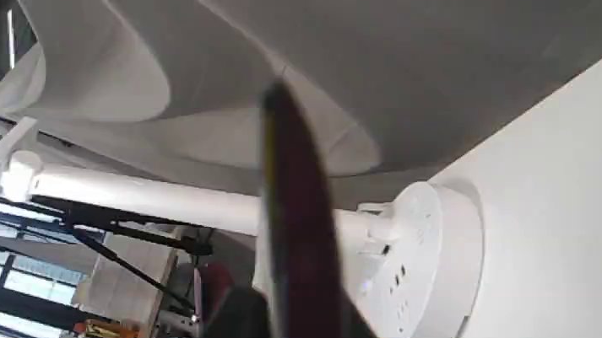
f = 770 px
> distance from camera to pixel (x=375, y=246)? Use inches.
24.1in, roughly.
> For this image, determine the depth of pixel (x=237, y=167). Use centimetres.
About 269.4cm from the camera.
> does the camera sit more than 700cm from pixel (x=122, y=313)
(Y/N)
N.
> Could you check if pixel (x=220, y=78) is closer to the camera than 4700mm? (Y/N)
Y.
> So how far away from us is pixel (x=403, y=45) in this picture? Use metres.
Its depth is about 1.857m.
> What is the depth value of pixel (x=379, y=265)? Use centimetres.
Maybe 62.3cm.
